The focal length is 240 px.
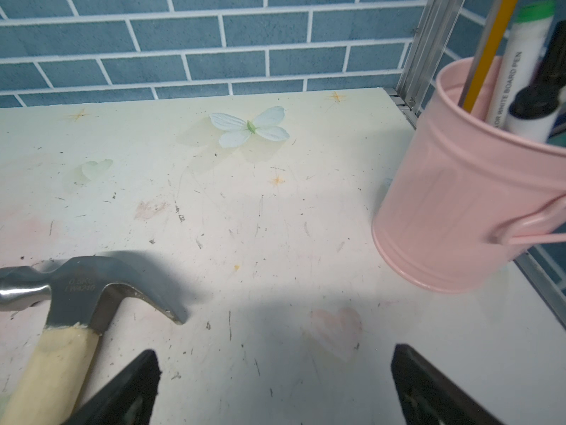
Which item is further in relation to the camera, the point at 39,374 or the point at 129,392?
the point at 39,374

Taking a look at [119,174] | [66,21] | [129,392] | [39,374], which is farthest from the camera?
[66,21]

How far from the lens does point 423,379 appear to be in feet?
0.249

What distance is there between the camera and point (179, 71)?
0.379 m

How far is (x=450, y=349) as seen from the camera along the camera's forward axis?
16.2 cm

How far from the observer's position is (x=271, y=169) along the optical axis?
0.892 ft

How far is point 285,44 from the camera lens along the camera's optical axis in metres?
0.371

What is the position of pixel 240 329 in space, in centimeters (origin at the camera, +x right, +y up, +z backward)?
(-3.0, -7.7, -16.3)

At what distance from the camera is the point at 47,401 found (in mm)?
122

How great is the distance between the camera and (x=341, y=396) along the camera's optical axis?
142mm

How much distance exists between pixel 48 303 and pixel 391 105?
445mm

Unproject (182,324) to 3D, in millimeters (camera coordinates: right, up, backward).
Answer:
(-72, -75, -164)

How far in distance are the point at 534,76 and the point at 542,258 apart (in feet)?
0.469

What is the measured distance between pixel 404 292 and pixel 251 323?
11.8 centimetres

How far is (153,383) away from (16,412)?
0.379ft

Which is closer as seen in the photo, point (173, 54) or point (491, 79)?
point (491, 79)

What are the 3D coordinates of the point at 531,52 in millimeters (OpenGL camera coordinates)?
(133, 80, -139)

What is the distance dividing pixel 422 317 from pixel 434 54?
1.148 feet

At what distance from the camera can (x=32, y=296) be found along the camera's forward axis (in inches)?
6.26

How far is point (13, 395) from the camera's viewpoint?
12.4cm

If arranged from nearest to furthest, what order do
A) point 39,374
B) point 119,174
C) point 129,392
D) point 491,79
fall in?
point 129,392, point 39,374, point 491,79, point 119,174

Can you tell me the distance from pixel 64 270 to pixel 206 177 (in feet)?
0.470
